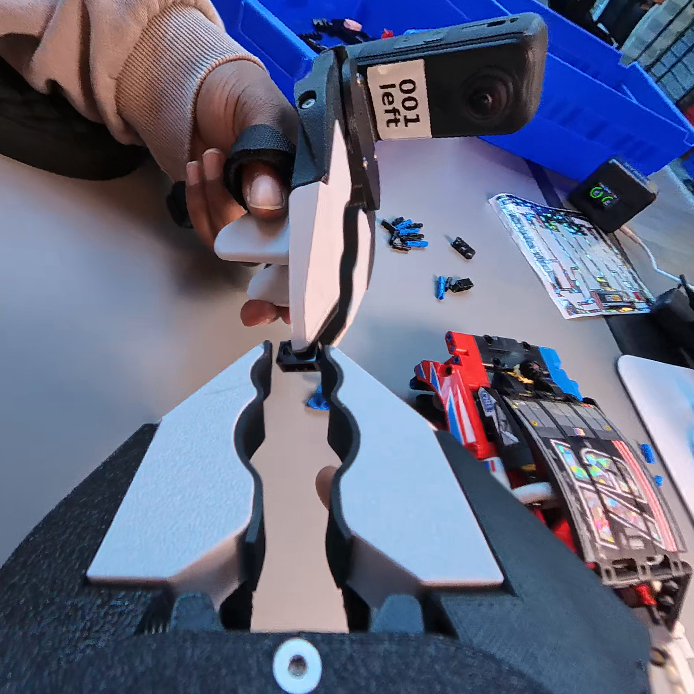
Judging by depth only, is point (143, 296) nearer to the viewer than point (550, 580)?
[A] Yes
[B] No
B
For point (349, 351) and point (115, 411), how much farther from the camera is the first?
[A] 9.3 centimetres
[B] 15.2 centimetres
A
Would point (446, 59) be more than 40 centimetres from the camera in this shot?
[A] Yes
[B] No
B
How far is point (168, 340) from me, looking through this camera?
[A] 38.9 centimetres
[B] 21.5 centimetres
[C] 127.4 centimetres
[D] 70.4 centimetres
B
Not the pixel distance, the real one: how far is point (168, 340) from point (115, 411)?
[A] 22.8 centimetres
[B] 10.7 centimetres
[C] 5.1 centimetres
[D] 48.4 centimetres
C
Please compute the straight-line distance between point (155, 332) and point (446, 59).
[A] 19.6 centimetres
[B] 31.8 centimetres
[C] 51.7 centimetres
[D] 12.0 centimetres
A
depth of point (155, 332)
[A] 40.8 centimetres
[B] 21.5 centimetres
B
